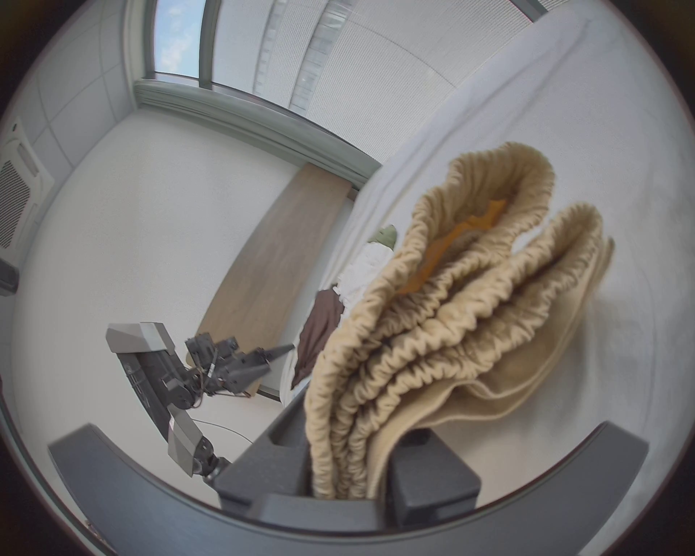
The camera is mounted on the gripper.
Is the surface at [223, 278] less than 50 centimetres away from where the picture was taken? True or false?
False

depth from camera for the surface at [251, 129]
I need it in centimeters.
The surface at [251, 129] appears at a camera distance of 104 centimetres.

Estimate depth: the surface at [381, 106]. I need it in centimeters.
From the viewpoint of this photo, the surface at [381, 106] is 84 centimetres away.

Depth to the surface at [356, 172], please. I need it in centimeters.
From the lens, the surface at [356, 172] is about 123 centimetres away.

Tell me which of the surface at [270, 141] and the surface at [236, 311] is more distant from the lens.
Of the surface at [270, 141] and the surface at [236, 311], the one sitting further away is the surface at [270, 141].

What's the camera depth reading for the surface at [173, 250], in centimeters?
The distance from the camera to the surface at [173, 250] is 82 centimetres.

